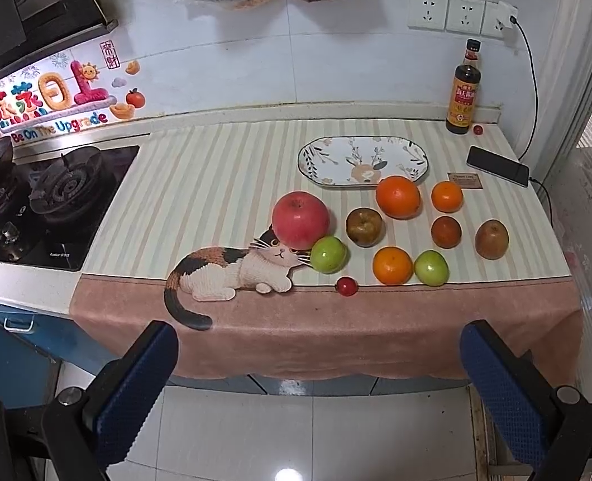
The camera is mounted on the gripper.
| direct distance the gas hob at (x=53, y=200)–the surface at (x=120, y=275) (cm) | 36.1 |
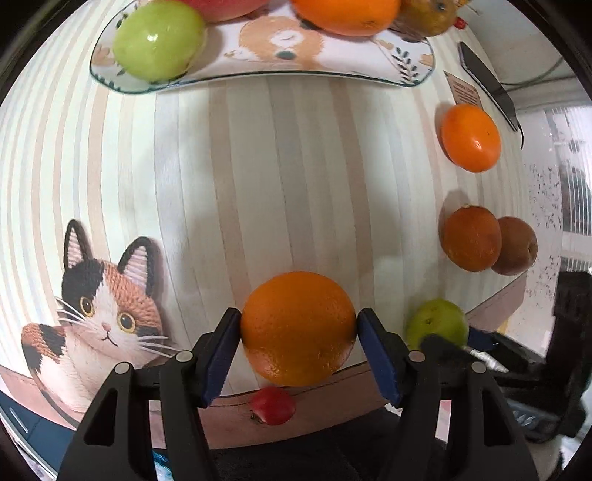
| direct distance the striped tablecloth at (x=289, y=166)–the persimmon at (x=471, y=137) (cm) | 14.6 |
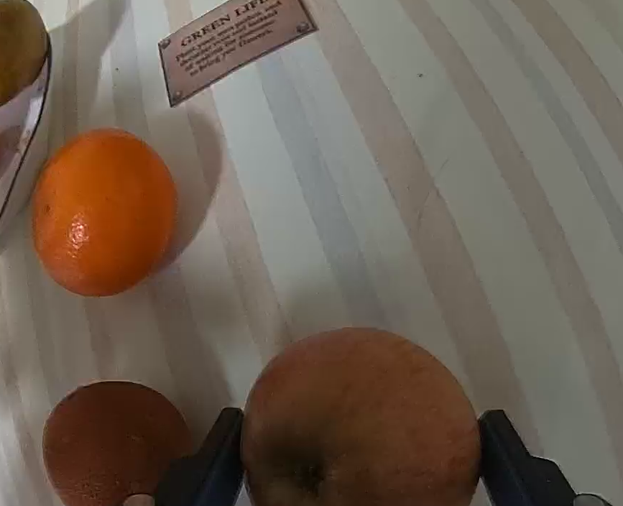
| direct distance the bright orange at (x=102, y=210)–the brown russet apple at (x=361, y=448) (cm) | 10.9 |
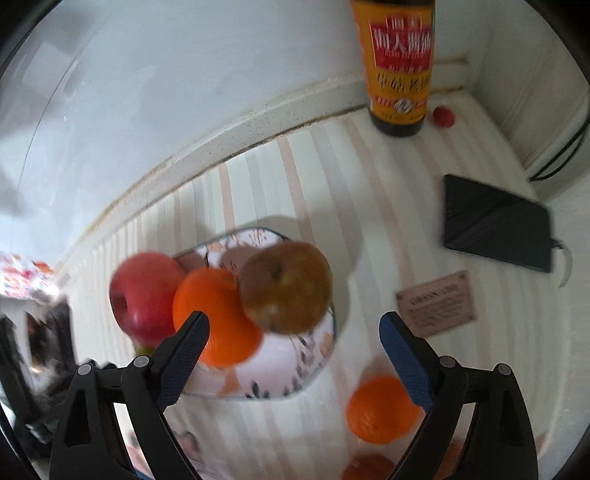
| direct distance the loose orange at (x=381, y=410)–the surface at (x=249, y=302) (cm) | 12.1 |
